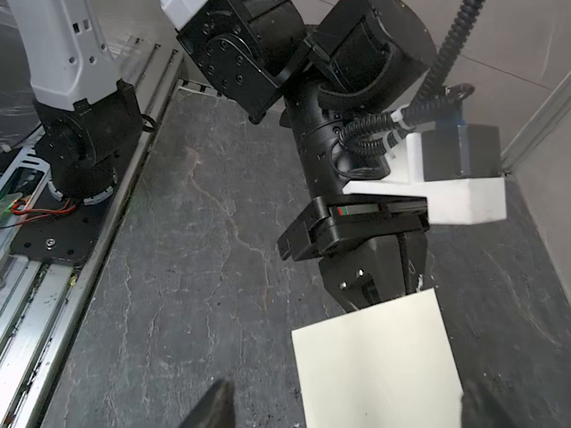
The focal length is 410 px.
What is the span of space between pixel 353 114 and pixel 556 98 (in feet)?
2.364

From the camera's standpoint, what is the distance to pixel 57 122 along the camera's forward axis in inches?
16.97

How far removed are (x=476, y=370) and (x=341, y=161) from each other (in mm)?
418

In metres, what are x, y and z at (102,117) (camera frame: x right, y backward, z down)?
(-0.178, -0.438, -0.093)

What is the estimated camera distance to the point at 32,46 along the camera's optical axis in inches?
15.41

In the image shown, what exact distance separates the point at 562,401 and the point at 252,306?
1.464ft

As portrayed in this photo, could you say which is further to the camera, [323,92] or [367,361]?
[323,92]

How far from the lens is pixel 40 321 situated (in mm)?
455

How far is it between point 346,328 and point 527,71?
72.8cm

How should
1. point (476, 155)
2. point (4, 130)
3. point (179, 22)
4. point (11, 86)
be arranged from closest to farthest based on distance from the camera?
point (476, 155), point (179, 22), point (4, 130), point (11, 86)

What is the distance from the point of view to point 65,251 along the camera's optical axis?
491 millimetres

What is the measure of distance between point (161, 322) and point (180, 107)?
336 mm

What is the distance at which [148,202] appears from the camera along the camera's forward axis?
56.3 cm

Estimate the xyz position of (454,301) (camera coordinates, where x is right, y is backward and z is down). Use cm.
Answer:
(25.5, -59.6, 12.2)

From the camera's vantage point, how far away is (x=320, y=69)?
0.882 feet

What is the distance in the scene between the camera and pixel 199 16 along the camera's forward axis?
27.7cm

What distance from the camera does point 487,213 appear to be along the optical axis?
0.187 metres

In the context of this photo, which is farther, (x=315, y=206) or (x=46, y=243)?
(x=46, y=243)

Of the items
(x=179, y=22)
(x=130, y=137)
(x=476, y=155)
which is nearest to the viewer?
(x=476, y=155)

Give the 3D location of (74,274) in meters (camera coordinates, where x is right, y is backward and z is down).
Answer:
(-0.220, -0.493, 0.057)

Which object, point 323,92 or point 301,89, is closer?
point 323,92

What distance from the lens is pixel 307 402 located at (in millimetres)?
242

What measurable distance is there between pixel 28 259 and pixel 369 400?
1.321 ft
